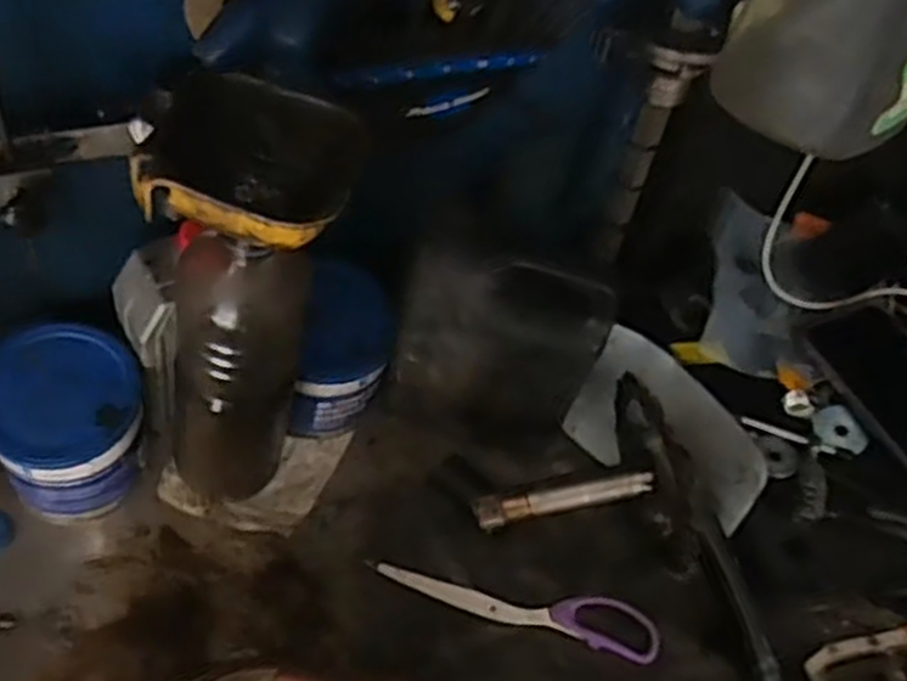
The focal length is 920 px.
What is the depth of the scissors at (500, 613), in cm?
62.8
